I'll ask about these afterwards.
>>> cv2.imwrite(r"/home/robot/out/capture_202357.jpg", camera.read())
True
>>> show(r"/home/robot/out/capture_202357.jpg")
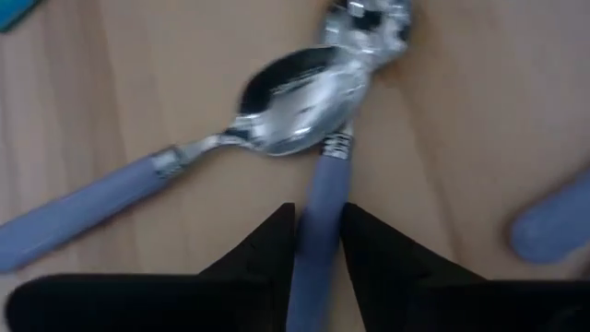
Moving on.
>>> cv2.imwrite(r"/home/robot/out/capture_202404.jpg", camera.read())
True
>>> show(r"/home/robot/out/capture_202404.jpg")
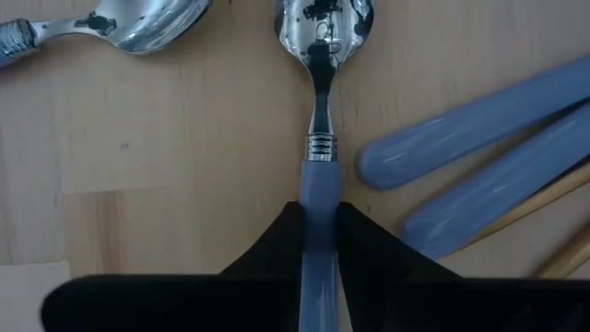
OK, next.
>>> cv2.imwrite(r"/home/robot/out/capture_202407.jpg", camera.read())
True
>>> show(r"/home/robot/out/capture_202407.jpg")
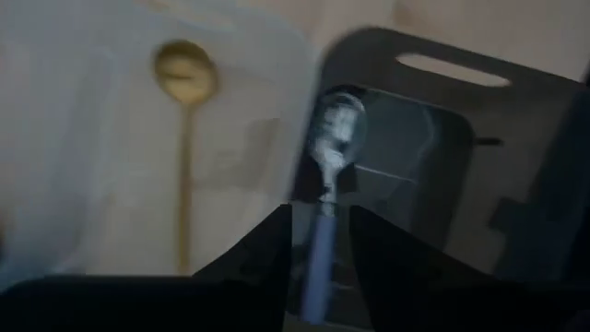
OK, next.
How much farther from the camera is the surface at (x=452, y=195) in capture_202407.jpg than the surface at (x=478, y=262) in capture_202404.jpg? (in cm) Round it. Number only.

14

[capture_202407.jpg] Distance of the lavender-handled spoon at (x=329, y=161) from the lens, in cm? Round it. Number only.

20

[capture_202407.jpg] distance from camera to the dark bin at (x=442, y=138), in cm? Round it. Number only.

23

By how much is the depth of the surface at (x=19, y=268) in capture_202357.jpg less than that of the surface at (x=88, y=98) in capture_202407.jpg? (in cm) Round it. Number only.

10

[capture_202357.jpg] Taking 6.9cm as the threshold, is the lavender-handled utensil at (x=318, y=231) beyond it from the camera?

Yes

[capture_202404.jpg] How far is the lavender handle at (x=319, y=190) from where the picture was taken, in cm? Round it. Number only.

9

